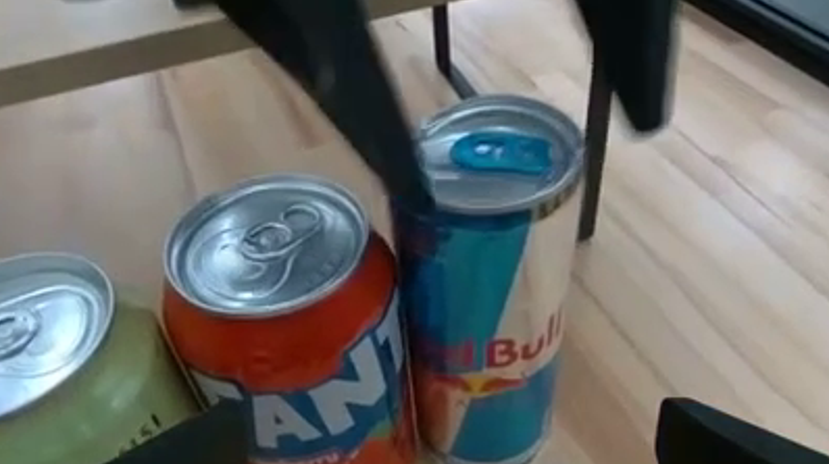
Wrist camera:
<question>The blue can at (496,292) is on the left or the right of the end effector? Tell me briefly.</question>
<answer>right</answer>
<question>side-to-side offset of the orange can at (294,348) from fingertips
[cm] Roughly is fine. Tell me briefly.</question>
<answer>4 centimeters to the left, roughly.</answer>
